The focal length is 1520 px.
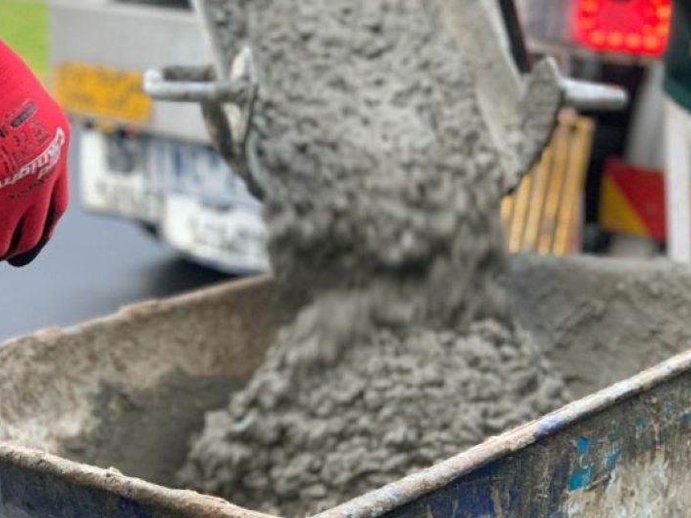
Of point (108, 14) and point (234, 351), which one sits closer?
point (234, 351)

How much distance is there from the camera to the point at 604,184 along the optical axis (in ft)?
17.7

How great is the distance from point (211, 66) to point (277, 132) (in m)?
0.21

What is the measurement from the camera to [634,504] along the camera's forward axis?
251cm

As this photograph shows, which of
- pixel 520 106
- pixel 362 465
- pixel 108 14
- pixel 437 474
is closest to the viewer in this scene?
pixel 437 474

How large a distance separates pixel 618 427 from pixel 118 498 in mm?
809

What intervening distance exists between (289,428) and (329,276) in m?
0.36

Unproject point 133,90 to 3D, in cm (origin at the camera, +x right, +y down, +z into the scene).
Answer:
(-74, -59, 532)

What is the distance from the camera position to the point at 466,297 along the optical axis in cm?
328

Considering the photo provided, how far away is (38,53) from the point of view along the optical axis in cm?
1088

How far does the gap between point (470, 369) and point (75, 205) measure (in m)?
4.97

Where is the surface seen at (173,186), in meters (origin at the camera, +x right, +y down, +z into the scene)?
(-0.61, -0.26, 5.41)

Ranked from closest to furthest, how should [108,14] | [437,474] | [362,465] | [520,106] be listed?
[437,474] < [362,465] < [520,106] < [108,14]

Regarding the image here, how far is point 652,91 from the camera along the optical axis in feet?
17.1

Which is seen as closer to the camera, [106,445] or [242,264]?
[106,445]

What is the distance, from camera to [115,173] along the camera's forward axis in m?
5.54

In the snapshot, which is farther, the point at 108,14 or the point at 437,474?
the point at 108,14

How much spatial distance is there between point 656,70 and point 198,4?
2334 millimetres

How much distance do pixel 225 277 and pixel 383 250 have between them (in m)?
3.25

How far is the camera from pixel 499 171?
11.0 feet

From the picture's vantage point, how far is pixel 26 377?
2.94 metres

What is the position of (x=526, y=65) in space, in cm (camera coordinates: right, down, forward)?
(43, -46, 358)

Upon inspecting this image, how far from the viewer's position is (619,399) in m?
2.38
